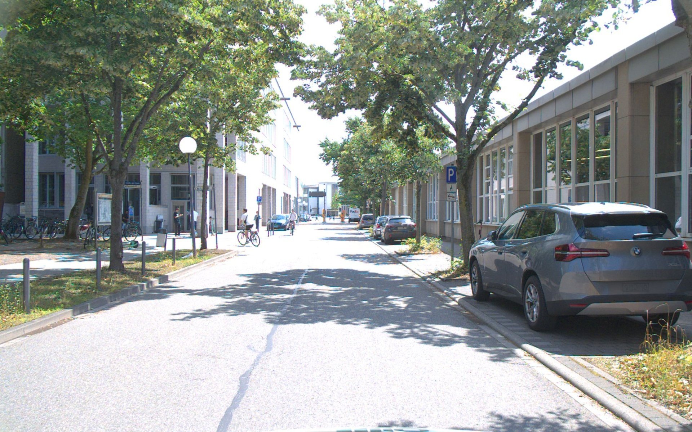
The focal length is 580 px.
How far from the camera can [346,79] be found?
15574 mm

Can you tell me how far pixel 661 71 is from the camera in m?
11.3

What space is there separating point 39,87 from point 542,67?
10891 mm

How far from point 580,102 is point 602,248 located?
9.34 m

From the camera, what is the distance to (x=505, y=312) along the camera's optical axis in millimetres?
9185

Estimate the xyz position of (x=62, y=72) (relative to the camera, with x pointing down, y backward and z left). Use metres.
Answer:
(-2.93, -12.74, 6.32)

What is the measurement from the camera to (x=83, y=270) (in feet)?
48.2

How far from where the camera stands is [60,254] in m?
19.3

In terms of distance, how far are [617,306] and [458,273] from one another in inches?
289

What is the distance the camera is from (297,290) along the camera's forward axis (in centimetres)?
1168

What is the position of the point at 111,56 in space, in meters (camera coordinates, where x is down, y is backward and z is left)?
(-2.92, -11.42, 4.72)

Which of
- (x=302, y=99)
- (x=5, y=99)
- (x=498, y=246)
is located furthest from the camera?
(x=302, y=99)

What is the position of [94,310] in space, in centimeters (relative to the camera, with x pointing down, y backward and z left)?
(155, -964, 425)

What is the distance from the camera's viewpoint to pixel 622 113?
12844mm

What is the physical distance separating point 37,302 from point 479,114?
10.5 metres

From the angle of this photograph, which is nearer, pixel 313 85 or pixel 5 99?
pixel 5 99

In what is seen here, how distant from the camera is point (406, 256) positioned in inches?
879

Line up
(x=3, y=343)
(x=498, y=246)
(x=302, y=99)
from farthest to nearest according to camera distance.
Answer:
(x=302, y=99) → (x=498, y=246) → (x=3, y=343)

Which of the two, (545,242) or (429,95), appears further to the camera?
(429,95)

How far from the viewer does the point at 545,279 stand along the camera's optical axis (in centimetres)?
755

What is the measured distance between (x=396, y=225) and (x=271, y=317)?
22.4 meters

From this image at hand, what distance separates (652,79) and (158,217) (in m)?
39.1

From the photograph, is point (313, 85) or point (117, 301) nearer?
point (117, 301)
